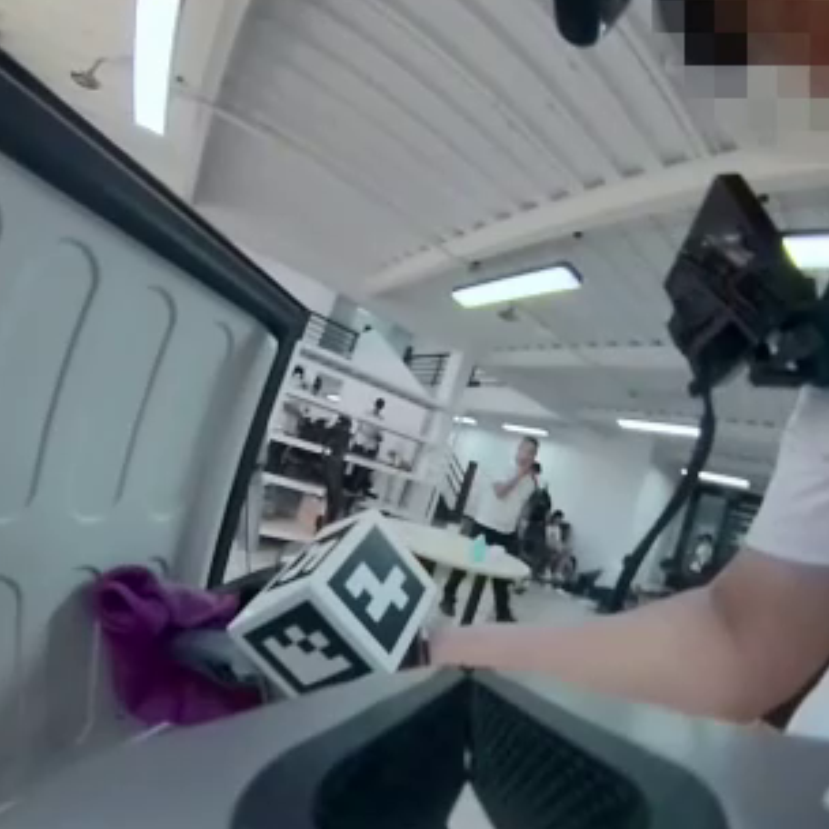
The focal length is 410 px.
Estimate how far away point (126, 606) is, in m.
0.21
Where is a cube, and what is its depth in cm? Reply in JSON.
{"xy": [347, 609], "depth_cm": 18.7}
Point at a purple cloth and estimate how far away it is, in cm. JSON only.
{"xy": [140, 614], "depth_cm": 21.1}
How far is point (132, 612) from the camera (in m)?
0.21
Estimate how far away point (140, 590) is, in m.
0.22
